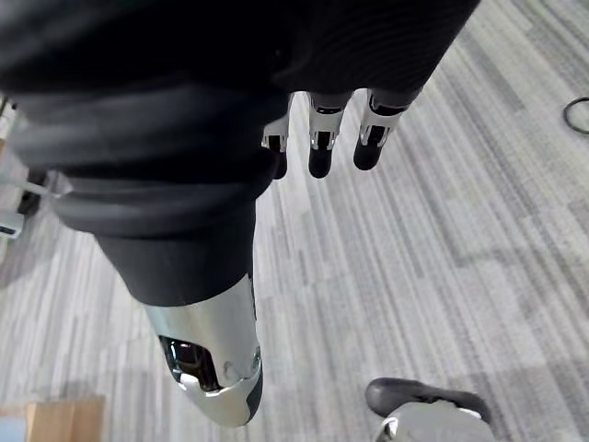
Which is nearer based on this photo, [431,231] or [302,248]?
[431,231]

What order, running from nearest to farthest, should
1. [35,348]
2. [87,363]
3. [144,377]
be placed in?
[144,377] → [87,363] → [35,348]

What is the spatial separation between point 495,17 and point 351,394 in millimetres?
950

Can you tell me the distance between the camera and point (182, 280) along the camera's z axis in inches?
2.38

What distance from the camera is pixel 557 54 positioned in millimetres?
607

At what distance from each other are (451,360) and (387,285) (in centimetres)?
16.9

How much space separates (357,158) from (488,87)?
2.231 feet

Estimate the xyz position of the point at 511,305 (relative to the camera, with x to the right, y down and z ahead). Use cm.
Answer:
(39.1, 13.1, 49.5)

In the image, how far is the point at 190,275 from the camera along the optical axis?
60mm

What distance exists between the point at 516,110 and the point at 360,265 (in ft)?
1.541

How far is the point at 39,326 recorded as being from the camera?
131.9 centimetres

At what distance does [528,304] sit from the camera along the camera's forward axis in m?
0.484

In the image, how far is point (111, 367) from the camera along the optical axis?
950mm

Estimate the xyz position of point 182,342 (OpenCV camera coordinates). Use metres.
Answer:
(-0.028, 0.029, 0.073)

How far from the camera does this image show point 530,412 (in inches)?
17.04

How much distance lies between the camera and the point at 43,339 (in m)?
1.258

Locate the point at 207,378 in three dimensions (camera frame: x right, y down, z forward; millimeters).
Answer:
(-25, 46, 87)

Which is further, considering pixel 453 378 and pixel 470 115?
pixel 470 115

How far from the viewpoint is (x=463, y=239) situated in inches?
22.29

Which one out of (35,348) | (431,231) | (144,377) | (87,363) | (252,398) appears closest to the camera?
(252,398)

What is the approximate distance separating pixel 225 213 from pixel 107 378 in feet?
3.888

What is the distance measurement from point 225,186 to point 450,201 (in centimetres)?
66.1

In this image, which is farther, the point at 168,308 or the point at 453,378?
the point at 453,378
